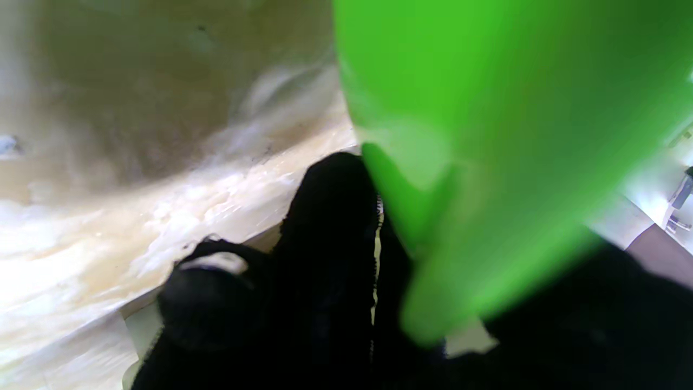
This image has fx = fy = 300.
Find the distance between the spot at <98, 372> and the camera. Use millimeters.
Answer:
About 270 mm from the camera.
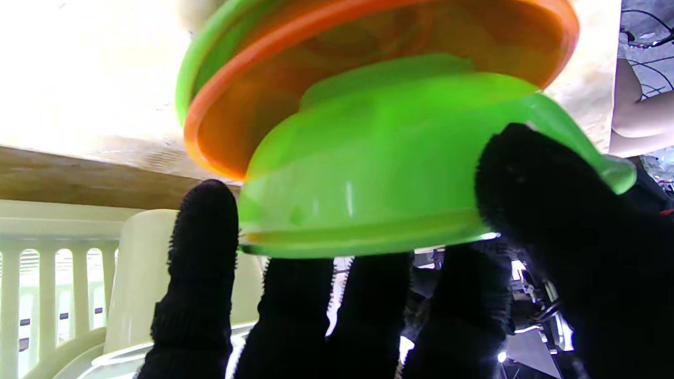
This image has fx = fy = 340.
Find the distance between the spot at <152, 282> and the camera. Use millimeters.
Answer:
About 242 mm from the camera.
